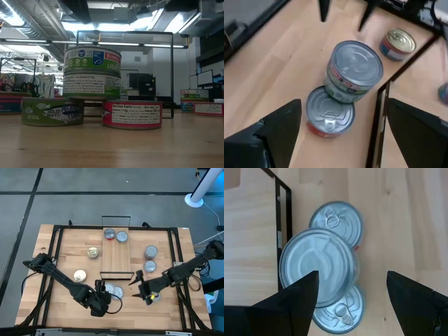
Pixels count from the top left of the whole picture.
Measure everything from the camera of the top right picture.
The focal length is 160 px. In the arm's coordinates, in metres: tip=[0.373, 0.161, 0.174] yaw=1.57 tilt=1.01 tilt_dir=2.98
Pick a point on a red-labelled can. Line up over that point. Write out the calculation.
Red-labelled can: at (329, 111)
Spot straight below the gripper: (306, 156)
Offset right in the picture ≈ 0.028 m
Offset up in the picture ≈ 0.065 m
Picture right, in the arm's axes = (cos(yaw), sin(yaw)) = (cos(1.57), sin(1.57)) = (0.001, 1.000)
Picture up, in the arm's axes = (-sin(yaw), cos(yaw)) = (-1.000, 0.001)
Move = offset right * picture right + offset up * picture up = 0.028 * (0.001, 1.000) + 0.065 * (-1.000, 0.001) = (-0.065, 0.028) m
Goal = tip + move = (0.373, 0.161) + (-0.065, 0.028) = (0.308, 0.189) m
Distance to move = sqrt((-0.065)^2 + 0.028^2) = 0.071 m
Lined up before the move (within 0.02 m)? 0.071 >= 0.02, so no
